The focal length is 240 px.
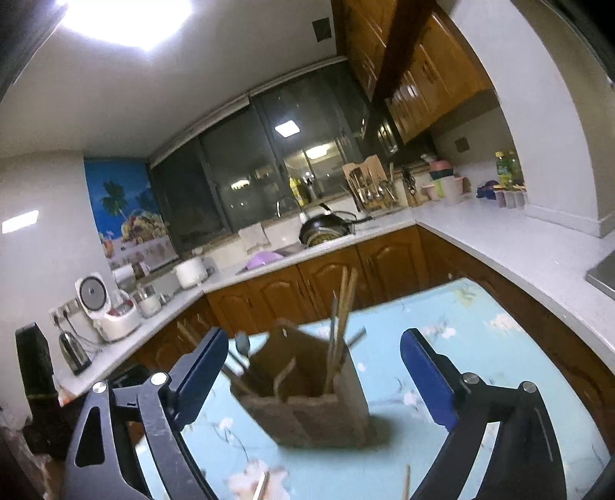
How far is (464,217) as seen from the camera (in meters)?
0.788

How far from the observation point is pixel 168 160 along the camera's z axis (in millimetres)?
1847

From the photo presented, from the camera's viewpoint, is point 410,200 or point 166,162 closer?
point 410,200

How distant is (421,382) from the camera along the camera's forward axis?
82mm

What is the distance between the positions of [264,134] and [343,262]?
1271 mm

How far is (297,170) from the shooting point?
5.708ft

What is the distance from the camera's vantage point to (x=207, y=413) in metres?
0.369

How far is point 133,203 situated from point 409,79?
7.526 ft

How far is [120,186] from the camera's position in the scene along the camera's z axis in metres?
1.501

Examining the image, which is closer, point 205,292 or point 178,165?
point 205,292

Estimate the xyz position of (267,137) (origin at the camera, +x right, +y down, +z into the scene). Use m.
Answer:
(-0.353, -1.018, 1.703)

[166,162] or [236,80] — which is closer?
[236,80]

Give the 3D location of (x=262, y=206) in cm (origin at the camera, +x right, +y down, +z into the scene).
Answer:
(-39.5, -46.0, 184.2)

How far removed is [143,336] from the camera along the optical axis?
882mm

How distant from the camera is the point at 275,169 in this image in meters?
1.761

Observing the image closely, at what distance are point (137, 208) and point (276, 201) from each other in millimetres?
1308

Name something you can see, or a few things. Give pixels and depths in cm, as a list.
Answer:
- spoon (242, 344): 29.2 cm

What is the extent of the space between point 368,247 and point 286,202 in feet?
2.837
